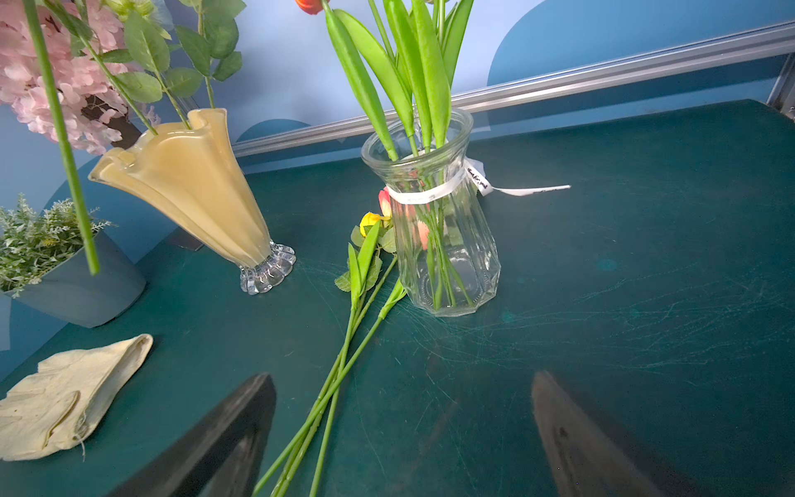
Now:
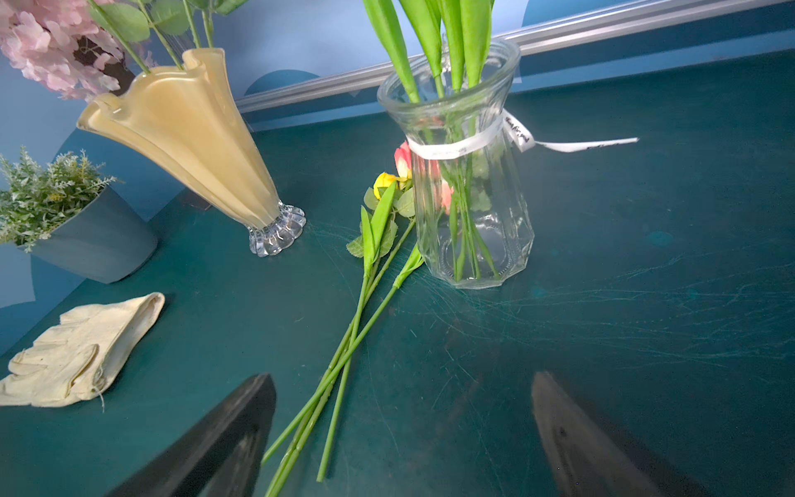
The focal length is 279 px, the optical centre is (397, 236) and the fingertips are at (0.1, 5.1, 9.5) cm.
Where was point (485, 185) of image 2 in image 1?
[457, 223]
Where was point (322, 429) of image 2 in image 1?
[311, 459]
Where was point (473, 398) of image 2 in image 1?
[452, 418]
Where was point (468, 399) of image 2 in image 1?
[447, 419]
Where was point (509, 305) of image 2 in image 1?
[482, 329]
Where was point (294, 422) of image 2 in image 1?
[284, 453]
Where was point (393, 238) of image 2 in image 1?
[378, 272]
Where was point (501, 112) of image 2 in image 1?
[463, 165]
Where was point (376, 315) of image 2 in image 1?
[363, 346]
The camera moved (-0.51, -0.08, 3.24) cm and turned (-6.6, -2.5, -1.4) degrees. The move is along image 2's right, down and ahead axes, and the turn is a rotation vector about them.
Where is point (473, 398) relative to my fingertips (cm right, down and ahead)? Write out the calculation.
Match in image 1: (452, 418)
Lens distortion: small, but non-square pixels can throw off triangulation
Estimated depth ≈ 21.8 cm
Right of the camera ≈ 6.0 cm
Down from the camera ≈ 11.9 cm
Offset = (right, down, depth) - fingertips = (6.0, 11.9, 21.8) - (0.1, 5.1, 9.5) = (5.9, 6.8, 12.3) cm
Between the fingers? no
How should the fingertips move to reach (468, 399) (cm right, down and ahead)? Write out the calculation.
Match in image 1: (447, 419)
Lens distortion: small, but non-square pixels can throw off triangulation
Estimated depth ≈ 21.9 cm
Right of the camera ≈ 5.6 cm
Down from the camera ≈ 12.0 cm
Offset = (right, down, depth) - fingertips = (5.6, 12.0, 21.9) - (0.1, 5.1, 9.5) = (5.5, 6.9, 12.4) cm
Between the fingers? no
